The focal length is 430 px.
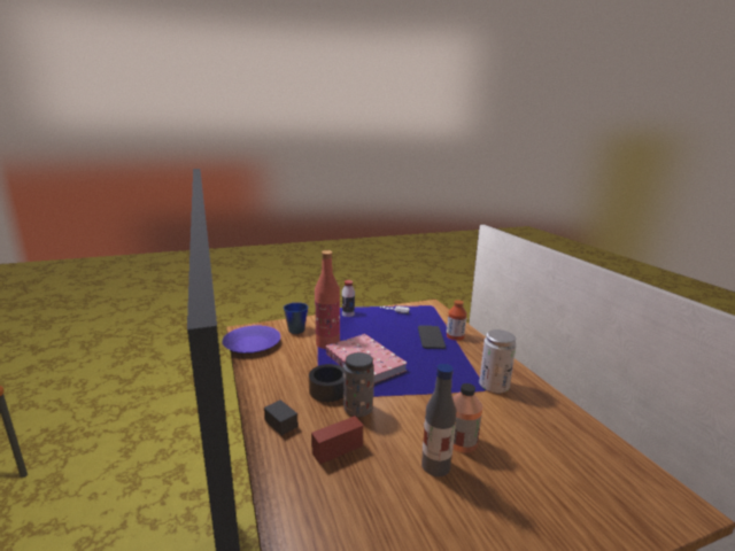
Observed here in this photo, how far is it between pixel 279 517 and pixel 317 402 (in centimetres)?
33.6

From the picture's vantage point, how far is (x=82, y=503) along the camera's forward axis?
1.817 m

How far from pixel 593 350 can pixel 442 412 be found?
0.680 meters

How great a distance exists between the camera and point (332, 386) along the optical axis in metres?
1.066

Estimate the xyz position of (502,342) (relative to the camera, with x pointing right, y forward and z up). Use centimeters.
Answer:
(33.9, 108.1, -16.9)

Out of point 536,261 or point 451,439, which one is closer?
point 451,439

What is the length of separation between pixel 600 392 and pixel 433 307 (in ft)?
2.055

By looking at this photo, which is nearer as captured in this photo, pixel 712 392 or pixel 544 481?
pixel 544 481

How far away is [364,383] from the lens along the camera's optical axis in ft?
3.267

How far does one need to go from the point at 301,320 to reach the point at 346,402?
444 millimetres

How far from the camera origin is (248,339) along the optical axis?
4.516ft

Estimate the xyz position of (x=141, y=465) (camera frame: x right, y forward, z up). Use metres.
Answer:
(-1.059, 2.023, -0.892)

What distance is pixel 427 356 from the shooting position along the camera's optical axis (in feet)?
4.280

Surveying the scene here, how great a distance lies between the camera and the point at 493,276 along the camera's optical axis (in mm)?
1667

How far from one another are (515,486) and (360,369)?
0.390 metres

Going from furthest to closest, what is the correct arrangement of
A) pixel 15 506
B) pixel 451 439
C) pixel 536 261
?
pixel 15 506, pixel 536 261, pixel 451 439

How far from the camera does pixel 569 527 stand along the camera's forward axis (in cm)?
75.8

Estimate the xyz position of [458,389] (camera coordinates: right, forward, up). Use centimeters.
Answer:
(24.2, 114.3, -30.3)

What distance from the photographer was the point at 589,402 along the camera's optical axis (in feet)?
4.221

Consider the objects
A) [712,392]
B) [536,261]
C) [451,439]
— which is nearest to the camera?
[451,439]

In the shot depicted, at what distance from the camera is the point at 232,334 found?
1.375m

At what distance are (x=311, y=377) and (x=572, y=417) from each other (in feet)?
2.125
